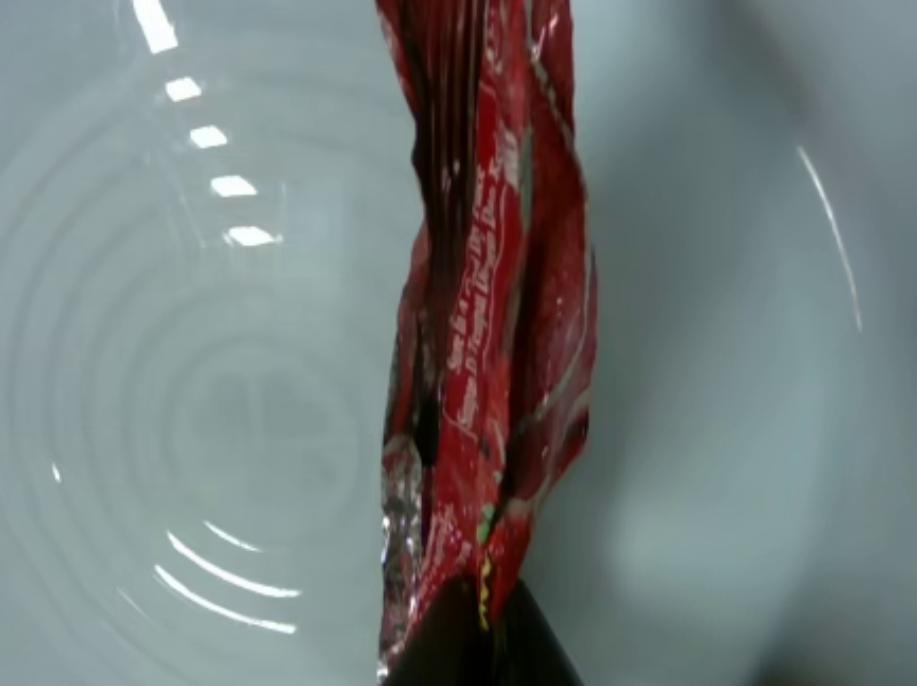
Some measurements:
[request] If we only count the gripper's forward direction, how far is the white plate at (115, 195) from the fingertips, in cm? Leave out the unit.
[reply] 2.4
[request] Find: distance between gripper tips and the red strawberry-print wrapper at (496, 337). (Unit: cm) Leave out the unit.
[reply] 4.3
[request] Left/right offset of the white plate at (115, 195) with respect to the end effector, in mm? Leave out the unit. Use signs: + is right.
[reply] -52
